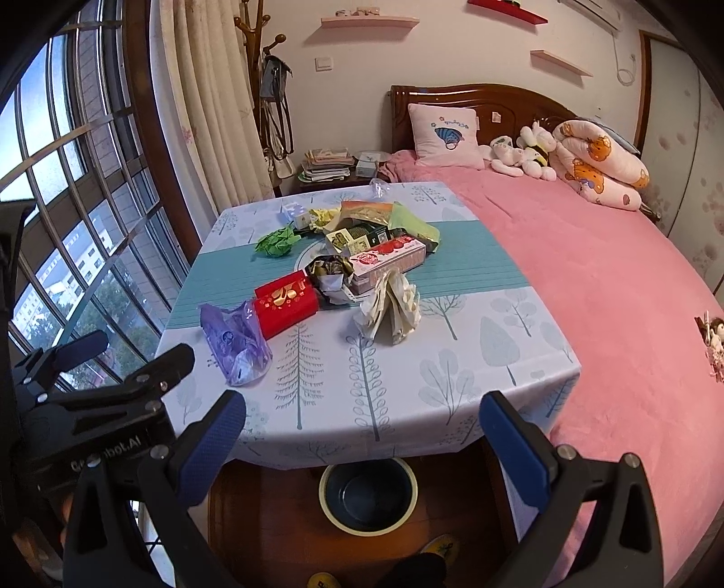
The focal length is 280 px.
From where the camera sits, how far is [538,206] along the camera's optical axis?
936 mm

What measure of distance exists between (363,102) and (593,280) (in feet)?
4.658

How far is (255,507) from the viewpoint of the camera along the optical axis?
2.380 ft

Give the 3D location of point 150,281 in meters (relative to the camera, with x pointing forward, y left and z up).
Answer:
(0.699, 0.689, 0.095)

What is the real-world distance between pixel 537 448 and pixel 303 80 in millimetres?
1689

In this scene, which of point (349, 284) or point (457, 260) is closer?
point (349, 284)

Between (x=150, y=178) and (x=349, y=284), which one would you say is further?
(x=150, y=178)

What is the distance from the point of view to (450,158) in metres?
1.169

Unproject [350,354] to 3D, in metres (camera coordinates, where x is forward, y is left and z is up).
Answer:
(0.358, 0.016, -0.057)

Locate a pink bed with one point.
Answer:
(611, 281)

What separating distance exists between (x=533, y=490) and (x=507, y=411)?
35mm

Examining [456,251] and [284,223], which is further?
[284,223]

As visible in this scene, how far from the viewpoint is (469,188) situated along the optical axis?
1.014 m

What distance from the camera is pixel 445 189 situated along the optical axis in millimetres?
704

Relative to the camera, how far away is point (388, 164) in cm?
126.9

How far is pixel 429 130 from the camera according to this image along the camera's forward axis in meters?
1.139

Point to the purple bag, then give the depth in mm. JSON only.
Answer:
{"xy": [235, 339], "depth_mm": 350}

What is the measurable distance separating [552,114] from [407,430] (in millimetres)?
2047

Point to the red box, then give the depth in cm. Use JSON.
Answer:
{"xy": [285, 303], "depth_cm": 38.1}

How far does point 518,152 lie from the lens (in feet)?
3.947
